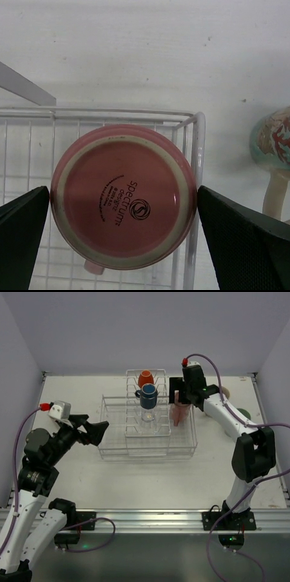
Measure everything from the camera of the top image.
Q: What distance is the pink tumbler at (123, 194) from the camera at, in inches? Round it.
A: 6in.
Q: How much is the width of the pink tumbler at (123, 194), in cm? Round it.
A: 8cm.
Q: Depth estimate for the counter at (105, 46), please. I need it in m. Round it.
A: 0.30m.
